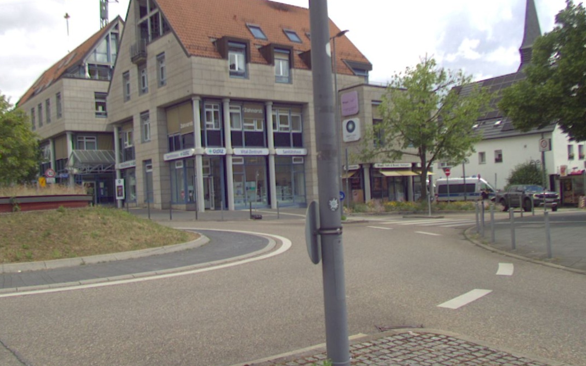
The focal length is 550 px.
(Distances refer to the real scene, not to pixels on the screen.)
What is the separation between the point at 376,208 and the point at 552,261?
72.5ft

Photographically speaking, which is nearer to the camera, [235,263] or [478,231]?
[235,263]

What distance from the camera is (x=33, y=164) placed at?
643 inches

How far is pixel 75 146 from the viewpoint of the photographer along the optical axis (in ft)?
150

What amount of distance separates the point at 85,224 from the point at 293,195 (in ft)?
85.3

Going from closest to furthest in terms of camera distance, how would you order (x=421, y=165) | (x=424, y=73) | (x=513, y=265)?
(x=513, y=265) < (x=424, y=73) < (x=421, y=165)

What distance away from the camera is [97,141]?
46872 millimetres

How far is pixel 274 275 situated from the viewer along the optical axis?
941cm

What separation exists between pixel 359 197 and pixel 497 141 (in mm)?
16669

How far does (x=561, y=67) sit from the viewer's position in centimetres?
2183

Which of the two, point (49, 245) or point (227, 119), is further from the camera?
point (227, 119)

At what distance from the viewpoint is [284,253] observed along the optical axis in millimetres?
12664

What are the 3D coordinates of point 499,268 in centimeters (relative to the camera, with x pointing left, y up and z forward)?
(-364, -148, 1014)

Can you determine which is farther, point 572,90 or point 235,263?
point 572,90

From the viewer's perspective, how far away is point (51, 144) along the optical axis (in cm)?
4860

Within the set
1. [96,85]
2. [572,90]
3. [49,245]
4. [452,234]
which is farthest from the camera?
[96,85]

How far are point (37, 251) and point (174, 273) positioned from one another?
3.50m

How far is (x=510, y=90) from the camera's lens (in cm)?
2322

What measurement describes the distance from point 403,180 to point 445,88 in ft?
26.5

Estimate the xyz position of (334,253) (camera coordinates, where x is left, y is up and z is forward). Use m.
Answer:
(-0.94, -1.59, 12.75)

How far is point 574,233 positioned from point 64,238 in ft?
41.7

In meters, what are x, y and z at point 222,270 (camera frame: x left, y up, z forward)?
(1.35, -1.60, 10.25)

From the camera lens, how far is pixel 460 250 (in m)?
13.0
